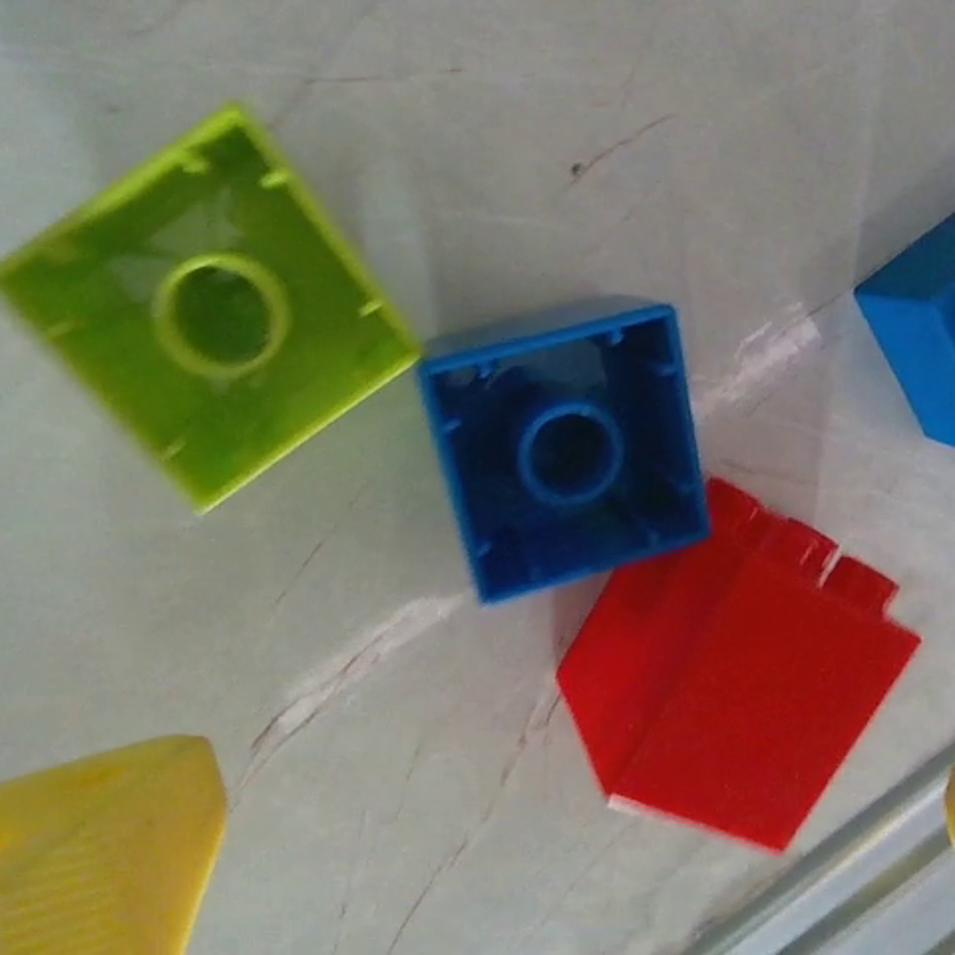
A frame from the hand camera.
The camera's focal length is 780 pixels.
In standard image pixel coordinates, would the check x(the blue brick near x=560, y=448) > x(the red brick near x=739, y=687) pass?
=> no
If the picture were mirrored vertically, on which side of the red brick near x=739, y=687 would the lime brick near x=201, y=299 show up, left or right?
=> left
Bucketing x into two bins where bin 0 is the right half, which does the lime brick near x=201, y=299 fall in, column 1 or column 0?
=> column 1
